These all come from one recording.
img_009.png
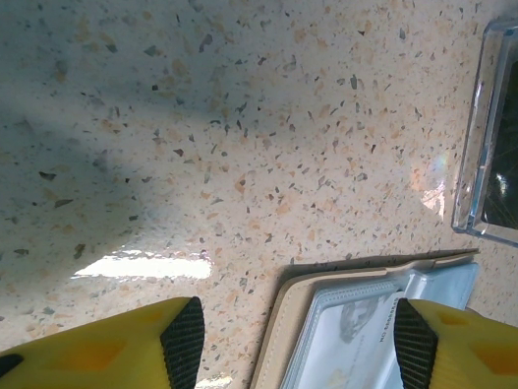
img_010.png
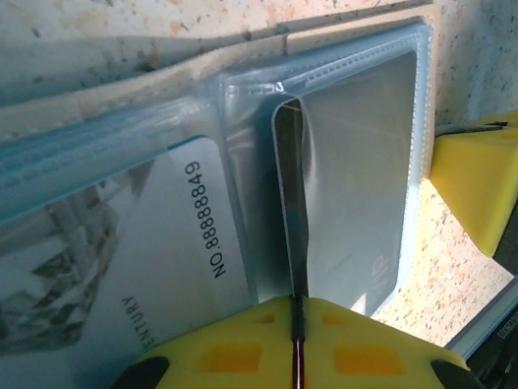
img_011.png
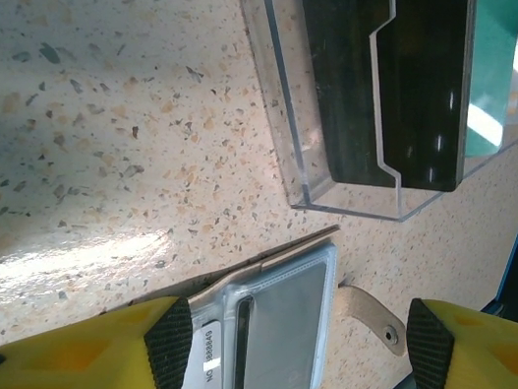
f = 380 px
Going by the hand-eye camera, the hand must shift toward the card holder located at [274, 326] down.
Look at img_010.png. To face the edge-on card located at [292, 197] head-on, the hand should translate 0.1 inches left and 1.3 inches up.
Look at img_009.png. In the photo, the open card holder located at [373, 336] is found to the right of the gripper.
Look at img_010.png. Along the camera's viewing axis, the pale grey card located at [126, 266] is 2.4 inches out.
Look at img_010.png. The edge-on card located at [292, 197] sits 3.2 inches from the camera.
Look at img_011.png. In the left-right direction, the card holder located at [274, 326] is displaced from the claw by 0.4 inches left.
